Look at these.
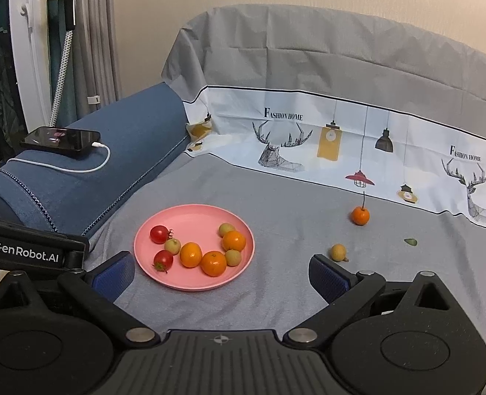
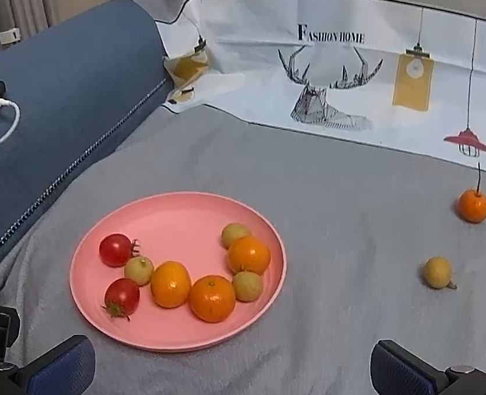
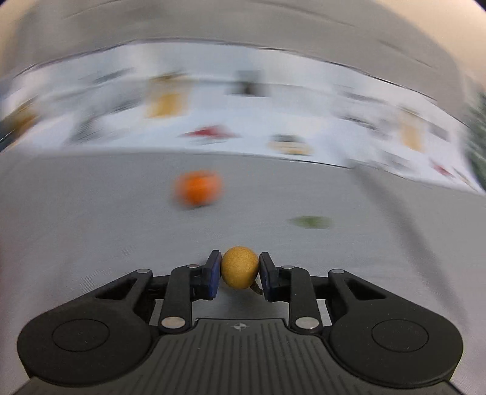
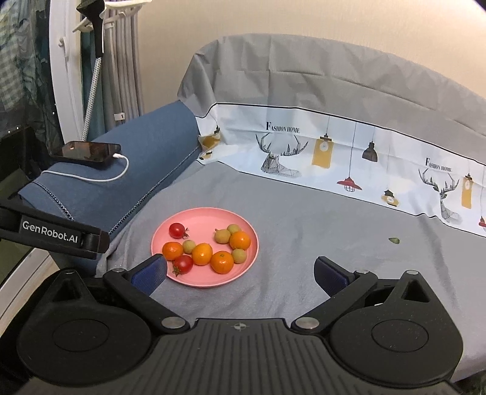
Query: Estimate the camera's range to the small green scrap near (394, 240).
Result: 0.445 m
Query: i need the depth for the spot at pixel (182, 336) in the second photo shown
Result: 0.344 m
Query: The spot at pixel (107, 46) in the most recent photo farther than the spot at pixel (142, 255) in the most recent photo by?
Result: 0.204 m
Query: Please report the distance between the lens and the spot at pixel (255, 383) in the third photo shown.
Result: 0.036 m
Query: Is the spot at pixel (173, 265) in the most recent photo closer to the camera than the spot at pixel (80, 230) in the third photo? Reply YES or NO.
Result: NO
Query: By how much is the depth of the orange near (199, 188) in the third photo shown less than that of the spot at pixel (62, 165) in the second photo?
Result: 0.259 m
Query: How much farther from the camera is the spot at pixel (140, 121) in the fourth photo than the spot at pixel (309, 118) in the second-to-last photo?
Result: 0.121 m
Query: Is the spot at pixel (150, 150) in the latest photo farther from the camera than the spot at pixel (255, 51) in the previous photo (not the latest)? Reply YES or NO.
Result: YES
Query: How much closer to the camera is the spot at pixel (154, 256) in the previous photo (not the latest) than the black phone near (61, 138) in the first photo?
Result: 0.233 m
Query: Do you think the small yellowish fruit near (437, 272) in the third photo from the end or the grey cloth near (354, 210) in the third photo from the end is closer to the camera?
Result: the small yellowish fruit
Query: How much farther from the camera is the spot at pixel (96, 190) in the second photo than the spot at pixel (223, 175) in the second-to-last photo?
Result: 0.201 m
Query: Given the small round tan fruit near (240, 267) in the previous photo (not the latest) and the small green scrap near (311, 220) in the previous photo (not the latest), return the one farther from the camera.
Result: the small green scrap
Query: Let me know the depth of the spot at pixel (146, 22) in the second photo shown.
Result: 0.666 m
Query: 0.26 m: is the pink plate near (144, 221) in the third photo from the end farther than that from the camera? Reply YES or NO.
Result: YES
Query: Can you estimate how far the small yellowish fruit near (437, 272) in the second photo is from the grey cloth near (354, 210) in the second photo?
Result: 0.130 m
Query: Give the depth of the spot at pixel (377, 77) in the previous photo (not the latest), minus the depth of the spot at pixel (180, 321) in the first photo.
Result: 0.110 m
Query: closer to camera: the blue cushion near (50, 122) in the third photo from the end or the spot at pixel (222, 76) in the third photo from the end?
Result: the blue cushion near (50, 122) in the third photo from the end
